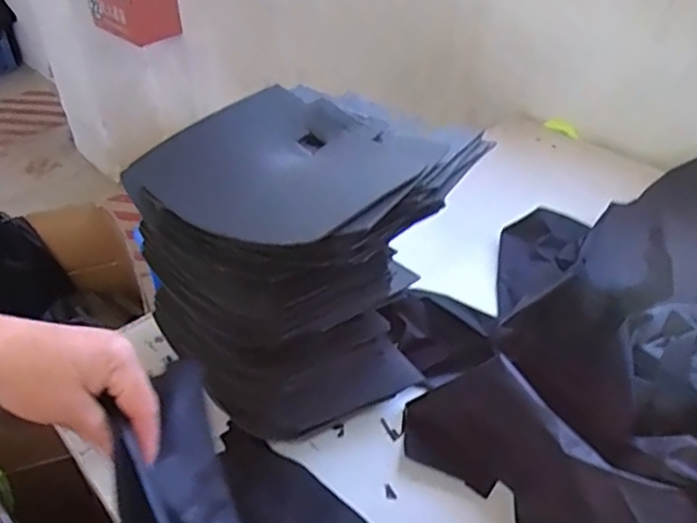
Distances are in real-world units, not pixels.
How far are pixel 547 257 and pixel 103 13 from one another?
5.257ft

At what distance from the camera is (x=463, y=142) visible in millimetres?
581

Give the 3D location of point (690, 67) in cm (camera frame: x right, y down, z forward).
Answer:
(46.7, -26.7, 89.0)

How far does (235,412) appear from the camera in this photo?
59.3 cm

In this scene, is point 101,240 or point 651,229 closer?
point 651,229

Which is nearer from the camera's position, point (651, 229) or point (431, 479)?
point (431, 479)

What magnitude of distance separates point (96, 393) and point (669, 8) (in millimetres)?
884

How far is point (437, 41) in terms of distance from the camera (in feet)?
3.956

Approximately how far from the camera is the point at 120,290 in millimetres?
1413

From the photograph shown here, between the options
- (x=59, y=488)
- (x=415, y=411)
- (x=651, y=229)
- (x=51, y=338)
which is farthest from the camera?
(x=59, y=488)

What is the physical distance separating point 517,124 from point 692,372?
641 millimetres

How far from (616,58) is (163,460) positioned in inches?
33.84

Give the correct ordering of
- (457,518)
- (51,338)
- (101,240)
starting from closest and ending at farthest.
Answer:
(51,338), (457,518), (101,240)

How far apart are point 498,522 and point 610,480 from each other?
11.4 centimetres

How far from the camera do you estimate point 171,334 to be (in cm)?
70.7

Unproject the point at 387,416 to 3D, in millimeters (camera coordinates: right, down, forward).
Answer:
(38, 152, 627)

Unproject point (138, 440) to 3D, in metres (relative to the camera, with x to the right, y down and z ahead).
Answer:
(-0.130, 0.111, 0.384)

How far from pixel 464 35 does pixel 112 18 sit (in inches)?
46.97

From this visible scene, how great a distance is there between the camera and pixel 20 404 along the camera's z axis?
0.360m

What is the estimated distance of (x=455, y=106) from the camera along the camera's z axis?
1216 mm

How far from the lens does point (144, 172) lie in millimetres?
598

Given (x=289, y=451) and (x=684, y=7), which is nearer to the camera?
(x=289, y=451)

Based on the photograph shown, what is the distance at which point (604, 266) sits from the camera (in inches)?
28.29
